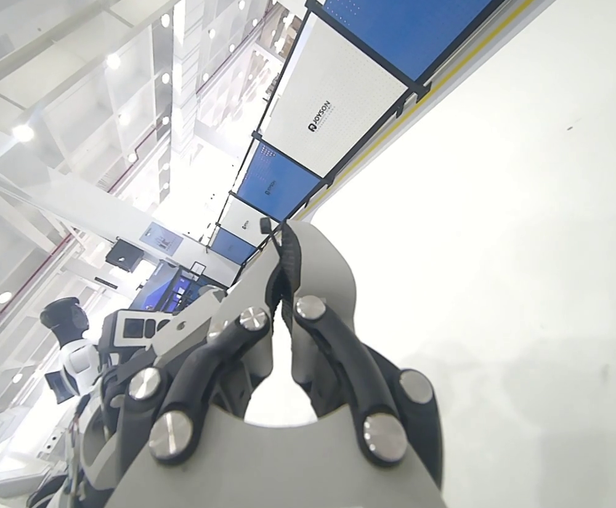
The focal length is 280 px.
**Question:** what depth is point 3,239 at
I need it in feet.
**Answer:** ~11 ft

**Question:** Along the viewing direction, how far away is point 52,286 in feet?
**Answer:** ~15 ft

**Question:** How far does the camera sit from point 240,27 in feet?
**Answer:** ~16 ft

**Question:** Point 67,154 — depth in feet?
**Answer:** ~11 ft

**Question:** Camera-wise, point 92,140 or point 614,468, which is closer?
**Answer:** Point 614,468

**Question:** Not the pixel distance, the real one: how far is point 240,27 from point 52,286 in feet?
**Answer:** ~19 ft

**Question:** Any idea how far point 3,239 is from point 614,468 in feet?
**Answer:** ~17 ft

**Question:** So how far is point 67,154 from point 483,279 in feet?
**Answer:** ~16 ft

